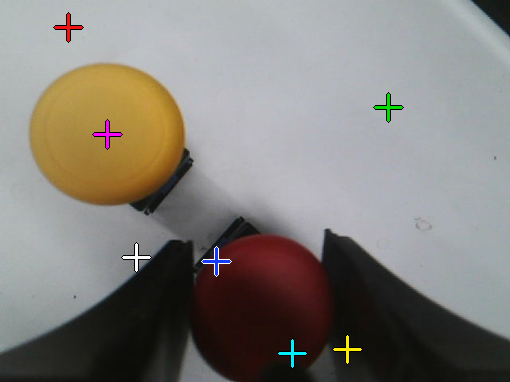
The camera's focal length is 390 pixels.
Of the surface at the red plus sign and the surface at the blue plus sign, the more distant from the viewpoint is the surface at the red plus sign.
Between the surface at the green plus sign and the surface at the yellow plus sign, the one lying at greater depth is the surface at the green plus sign.
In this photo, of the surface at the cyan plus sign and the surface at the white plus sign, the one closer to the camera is the surface at the cyan plus sign.
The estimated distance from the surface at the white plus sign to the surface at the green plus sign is 142 millimeters.
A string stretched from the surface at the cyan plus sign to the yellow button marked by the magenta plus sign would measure 73 millimeters.
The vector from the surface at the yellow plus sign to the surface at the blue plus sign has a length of 39 millimeters.
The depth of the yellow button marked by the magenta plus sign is 102 millimeters.
